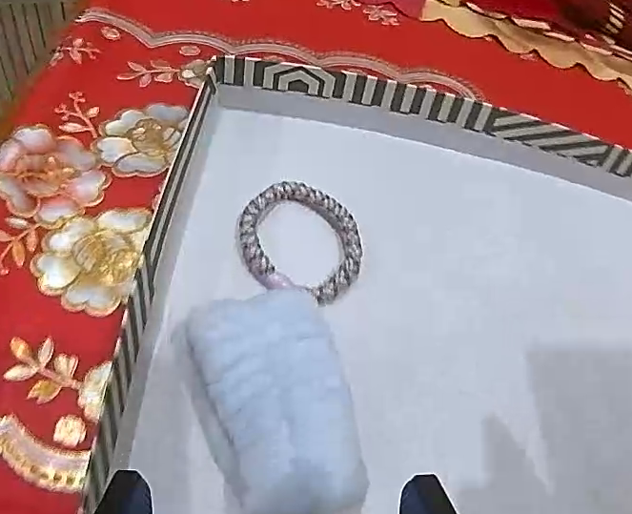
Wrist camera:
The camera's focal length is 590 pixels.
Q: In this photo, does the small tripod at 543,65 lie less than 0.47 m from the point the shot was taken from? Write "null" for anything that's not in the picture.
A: null
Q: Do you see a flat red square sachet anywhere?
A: No.
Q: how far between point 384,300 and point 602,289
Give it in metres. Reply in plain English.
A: The vector from point 384,300 to point 602,289 has a length of 0.123 m.
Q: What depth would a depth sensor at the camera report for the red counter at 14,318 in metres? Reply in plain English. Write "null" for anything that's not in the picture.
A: The red counter at 14,318 lies at roughly 0.224 m from the camera.
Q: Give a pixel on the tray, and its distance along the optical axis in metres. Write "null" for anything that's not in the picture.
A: 471,121, 0.299 m
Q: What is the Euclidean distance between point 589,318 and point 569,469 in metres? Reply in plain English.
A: Point 569,469 lies at a distance from point 589,318 of about 0.080 m.
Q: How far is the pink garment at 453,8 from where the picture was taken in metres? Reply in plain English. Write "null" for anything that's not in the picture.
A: null
